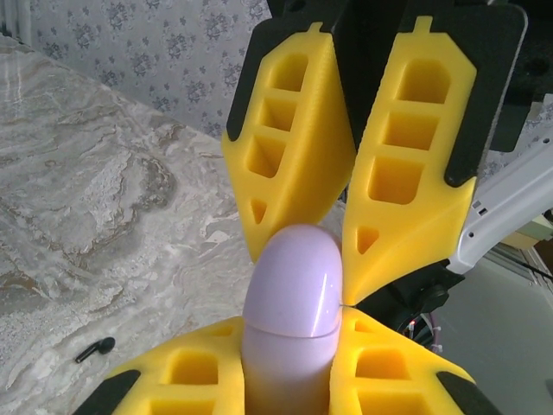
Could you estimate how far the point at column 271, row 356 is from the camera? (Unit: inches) 2.5 in
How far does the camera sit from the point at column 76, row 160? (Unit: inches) 17.9 in
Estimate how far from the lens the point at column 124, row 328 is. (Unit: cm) 33.0 cm
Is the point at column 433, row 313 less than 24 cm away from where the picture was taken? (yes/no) no
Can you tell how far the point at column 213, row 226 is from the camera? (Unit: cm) 48.0 cm
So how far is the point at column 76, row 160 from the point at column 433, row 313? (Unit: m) 0.581 m
